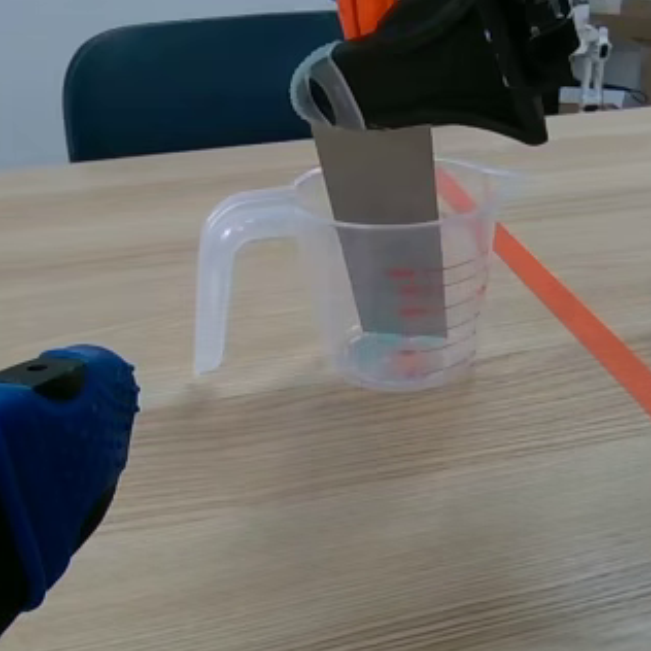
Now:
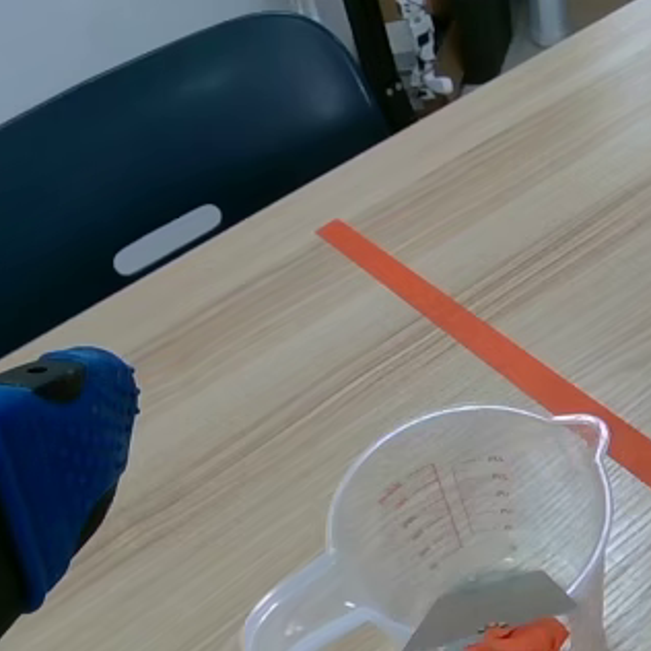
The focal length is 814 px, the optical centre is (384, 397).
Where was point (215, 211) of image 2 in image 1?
hidden
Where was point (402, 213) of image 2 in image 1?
[475, 157]
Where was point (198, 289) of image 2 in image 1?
[292, 159]
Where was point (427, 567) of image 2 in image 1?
hidden
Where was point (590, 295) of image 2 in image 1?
[589, 227]
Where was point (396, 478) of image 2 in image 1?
hidden
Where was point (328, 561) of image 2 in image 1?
[284, 194]
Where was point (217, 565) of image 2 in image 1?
hidden
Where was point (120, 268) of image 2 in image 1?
hidden
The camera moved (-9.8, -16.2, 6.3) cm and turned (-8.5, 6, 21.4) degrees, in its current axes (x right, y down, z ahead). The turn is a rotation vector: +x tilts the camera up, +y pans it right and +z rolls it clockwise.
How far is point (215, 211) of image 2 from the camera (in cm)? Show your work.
In image 1: hidden, so can't triangulate
Estimated depth ~ 76.7 cm
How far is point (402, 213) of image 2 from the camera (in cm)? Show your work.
In image 1: (475, 157)
Lens distortion: small
Corrected for the turn = (475, 157) rotated by (8.5, -6, -21.4) degrees = (272, 20)
Parallax in y = 20 - 213 = -193 px
Pixels from centre = 20 - 397 = -377 px
Depth = (focal length * move down - pixels from centre * move ahead) / parallax = (814 * (-16.2) - (-377) * 6.3) / (-193) = (-13186.8 - (-2375.1)) / (-193) = -10811.7 / (-193) = 56.0 cm
